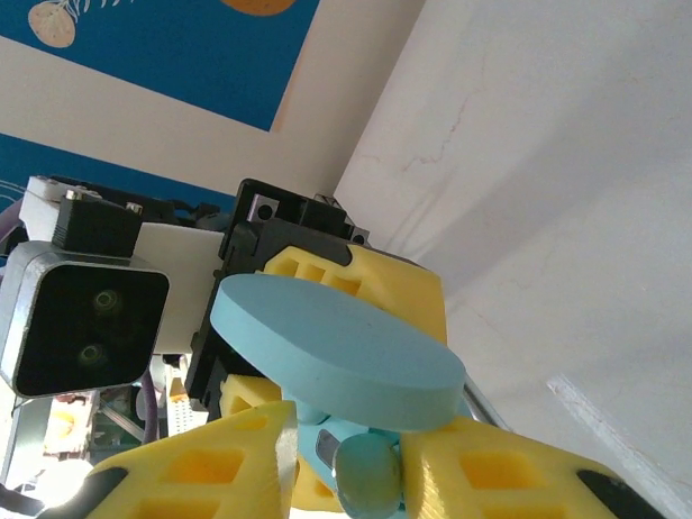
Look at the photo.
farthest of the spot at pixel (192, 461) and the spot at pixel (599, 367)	the spot at pixel (599, 367)
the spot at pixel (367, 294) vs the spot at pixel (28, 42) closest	the spot at pixel (367, 294)
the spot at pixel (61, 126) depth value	60 centimeters
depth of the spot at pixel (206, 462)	7 centimeters
